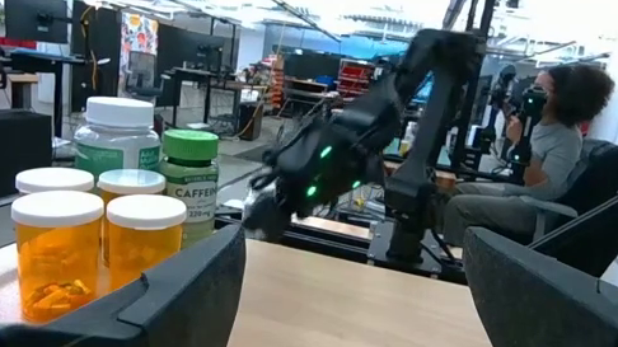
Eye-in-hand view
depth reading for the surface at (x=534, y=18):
392 cm
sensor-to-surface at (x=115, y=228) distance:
26 cm
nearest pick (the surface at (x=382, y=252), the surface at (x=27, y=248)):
the surface at (x=27, y=248)
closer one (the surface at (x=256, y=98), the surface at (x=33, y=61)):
the surface at (x=33, y=61)
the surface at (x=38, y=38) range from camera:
357 cm
